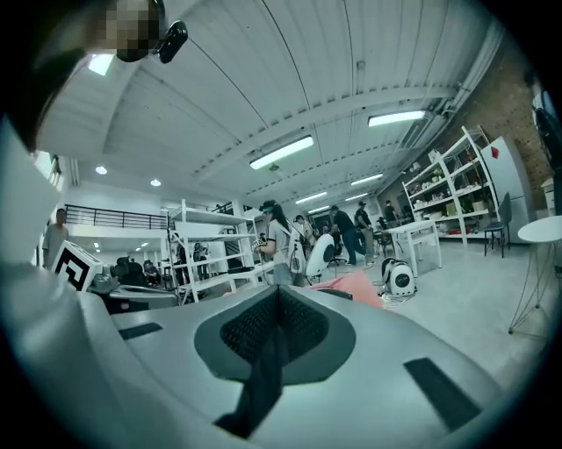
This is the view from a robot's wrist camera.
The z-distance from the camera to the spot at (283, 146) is 7 feet.
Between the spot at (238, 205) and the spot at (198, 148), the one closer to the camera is the spot at (198, 148).
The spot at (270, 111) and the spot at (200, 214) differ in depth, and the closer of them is the spot at (270, 111).
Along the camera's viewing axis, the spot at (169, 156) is 6 feet out.
